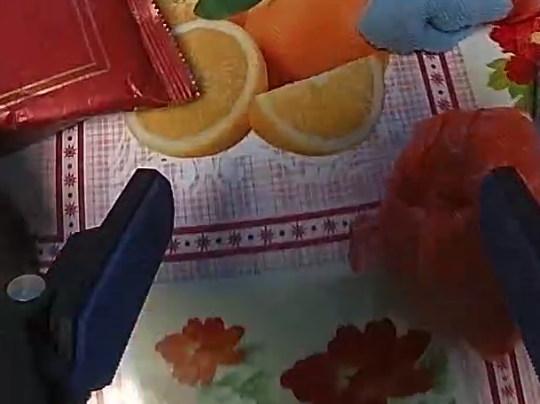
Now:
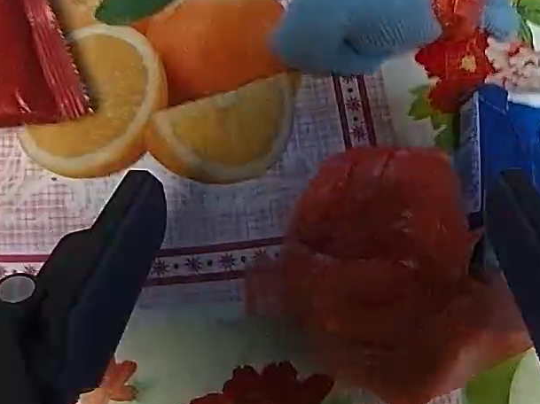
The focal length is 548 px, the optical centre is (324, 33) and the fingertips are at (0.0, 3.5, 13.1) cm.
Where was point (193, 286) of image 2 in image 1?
[299, 251]
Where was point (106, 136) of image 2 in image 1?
[213, 118]
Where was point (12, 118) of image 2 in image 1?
[125, 103]
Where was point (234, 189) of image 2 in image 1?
[333, 159]
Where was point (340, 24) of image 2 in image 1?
[420, 6]
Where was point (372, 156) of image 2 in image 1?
[456, 124]
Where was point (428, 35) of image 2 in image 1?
[501, 12]
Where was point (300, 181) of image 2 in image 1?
[393, 149]
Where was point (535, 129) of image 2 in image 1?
out of view
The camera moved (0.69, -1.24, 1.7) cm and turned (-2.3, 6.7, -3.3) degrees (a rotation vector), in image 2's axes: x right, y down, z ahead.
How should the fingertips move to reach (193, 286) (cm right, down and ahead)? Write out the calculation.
Same point in image 1: (299, 251)
Lens distortion: too large to triangulate
Depth by eye ≈ 13.5 cm
Right of the camera ≈ -3.6 cm
Down from the camera ≈ 6.9 cm
Offset = (right, down, depth) - fingertips = (-3.6, 6.9, 13.5) - (0.0, 3.5, 13.1) = (-3.6, 3.4, 0.4) cm
Between the fingers? no
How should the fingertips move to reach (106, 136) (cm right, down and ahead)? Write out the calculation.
Same point in image 1: (213, 118)
Lens distortion: too large to triangulate
Depth by eye ≈ 14.8 cm
Right of the camera ≈ -6.3 cm
Down from the camera ≈ 3.0 cm
Offset = (right, down, depth) - fingertips = (-6.3, 3.0, 14.8) - (0.0, 3.5, 13.1) = (-6.3, -0.5, 1.7) cm
Between the fingers? no
